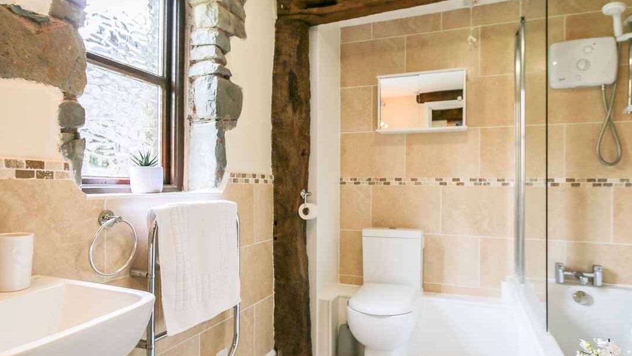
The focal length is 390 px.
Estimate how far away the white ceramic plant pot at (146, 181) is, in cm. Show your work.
Endpoints: (129, 180), (163, 180)
True span: about 14.1 cm
Span in the image = 163 - 129 = 34 px
Depth = focal length * true span / span in the image = 390 * 14.1 / 34 = 161.7 cm
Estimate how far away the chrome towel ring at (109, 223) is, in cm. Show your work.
Endpoints: (110, 210), (110, 277)
True span: about 23.0 cm
Span in the image = 277 - 210 = 67 px
Depth = focal length * true span / span in the image = 390 * 23.0 / 67 = 133.9 cm
